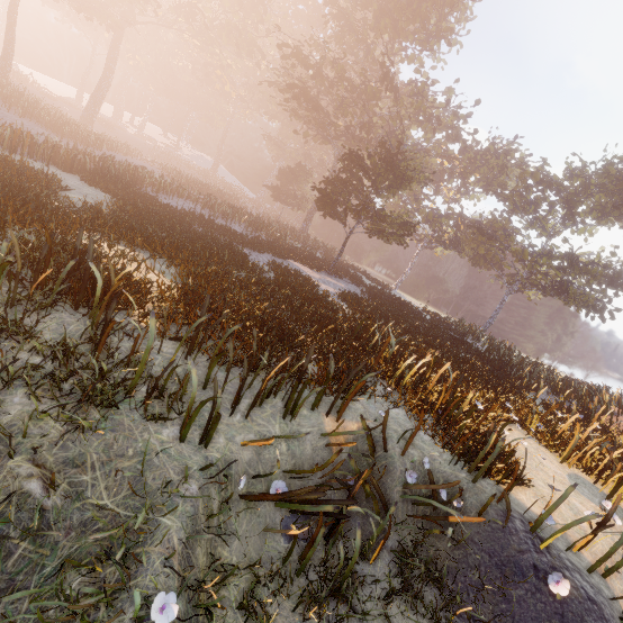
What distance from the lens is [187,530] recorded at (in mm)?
3361

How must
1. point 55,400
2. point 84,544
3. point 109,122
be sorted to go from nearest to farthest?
point 84,544 → point 55,400 → point 109,122

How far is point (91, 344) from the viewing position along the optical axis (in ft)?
17.2

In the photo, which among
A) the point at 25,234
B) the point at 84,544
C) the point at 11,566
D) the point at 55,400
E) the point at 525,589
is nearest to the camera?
the point at 11,566

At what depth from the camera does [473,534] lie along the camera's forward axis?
18.5 ft

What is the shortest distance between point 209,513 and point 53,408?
1.97m

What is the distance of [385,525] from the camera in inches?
200

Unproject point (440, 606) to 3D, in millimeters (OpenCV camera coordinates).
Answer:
(1702, 3890, 4657)

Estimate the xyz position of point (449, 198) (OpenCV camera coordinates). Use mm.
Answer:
(17055, -13902, 43937)

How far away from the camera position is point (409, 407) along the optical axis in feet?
27.3

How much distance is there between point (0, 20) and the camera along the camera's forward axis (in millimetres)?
58102

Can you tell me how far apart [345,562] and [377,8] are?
129 ft

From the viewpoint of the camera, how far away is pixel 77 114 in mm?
48054

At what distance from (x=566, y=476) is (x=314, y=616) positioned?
7912mm

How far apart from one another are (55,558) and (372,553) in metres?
3.97

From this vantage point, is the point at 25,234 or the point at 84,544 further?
the point at 25,234

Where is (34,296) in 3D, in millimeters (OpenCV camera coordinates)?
(-4084, -219, 5456)

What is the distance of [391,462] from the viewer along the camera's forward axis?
5.99m

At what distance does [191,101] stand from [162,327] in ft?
253

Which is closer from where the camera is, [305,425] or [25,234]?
[305,425]

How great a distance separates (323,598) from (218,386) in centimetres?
272

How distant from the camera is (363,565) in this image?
5.07 meters

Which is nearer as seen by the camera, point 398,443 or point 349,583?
point 349,583
